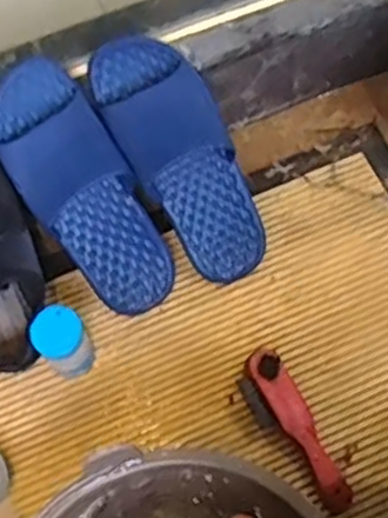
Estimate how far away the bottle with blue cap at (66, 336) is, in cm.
78.7
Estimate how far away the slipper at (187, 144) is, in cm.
81.3
